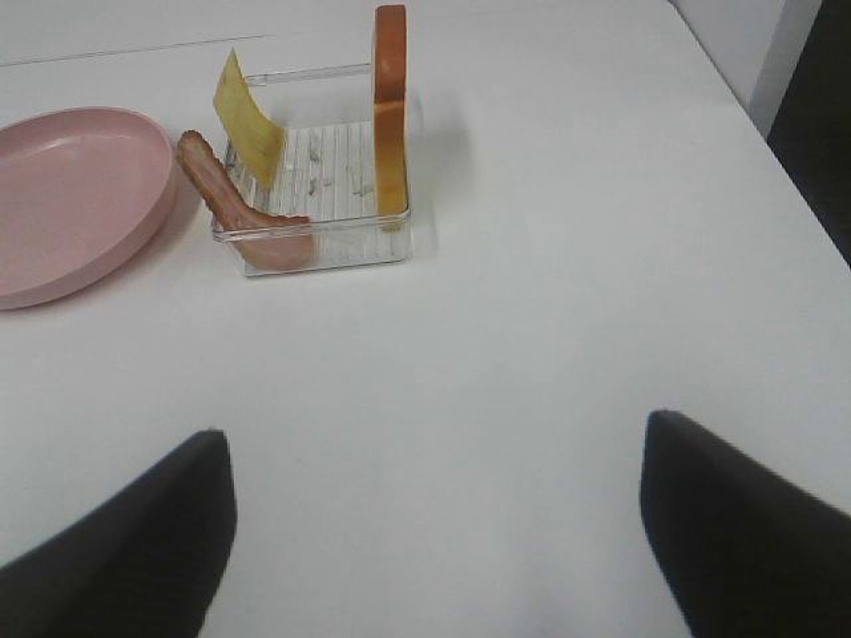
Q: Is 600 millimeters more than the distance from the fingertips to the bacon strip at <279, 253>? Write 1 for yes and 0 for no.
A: 1
